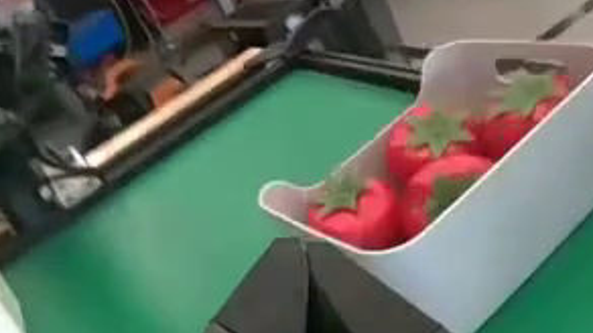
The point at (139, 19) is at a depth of 3.907 m.
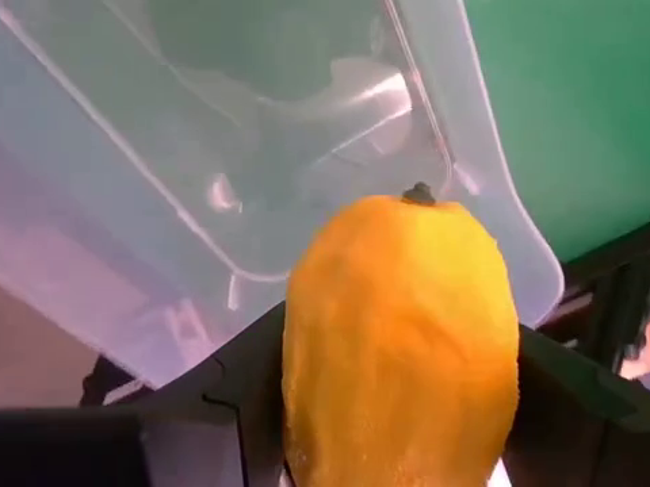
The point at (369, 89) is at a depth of 0.187 m.
